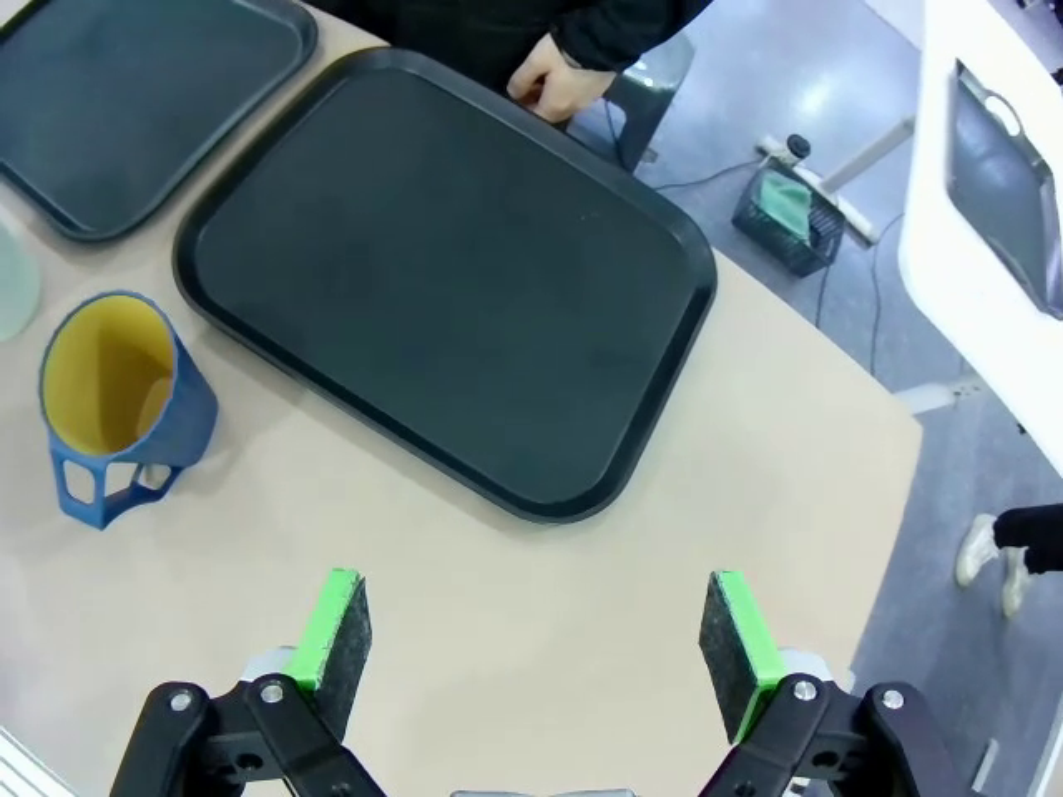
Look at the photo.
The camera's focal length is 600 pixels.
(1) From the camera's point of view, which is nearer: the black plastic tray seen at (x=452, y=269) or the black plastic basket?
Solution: The black plastic tray
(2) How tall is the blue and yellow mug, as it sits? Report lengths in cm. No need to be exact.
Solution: 12cm
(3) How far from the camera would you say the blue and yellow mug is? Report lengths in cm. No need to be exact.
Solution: 28cm
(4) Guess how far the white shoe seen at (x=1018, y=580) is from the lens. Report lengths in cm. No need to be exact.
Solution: 158cm
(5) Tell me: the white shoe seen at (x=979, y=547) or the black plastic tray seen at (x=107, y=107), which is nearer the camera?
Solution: The black plastic tray
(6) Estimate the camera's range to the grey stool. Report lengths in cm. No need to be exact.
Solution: 107cm
